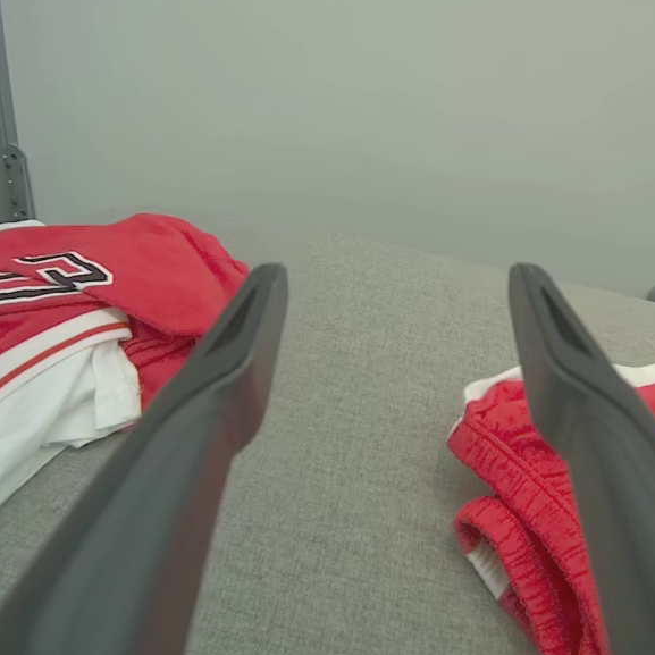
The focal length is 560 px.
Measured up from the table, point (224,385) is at 164 mm.
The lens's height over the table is 221 mm.
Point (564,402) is 164 mm above the table.
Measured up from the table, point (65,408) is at 23 mm.
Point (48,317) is 46 mm above the table.
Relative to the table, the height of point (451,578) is 0 mm.
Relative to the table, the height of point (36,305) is 50 mm.
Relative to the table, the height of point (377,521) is 0 mm.
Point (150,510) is 162 mm above the table.
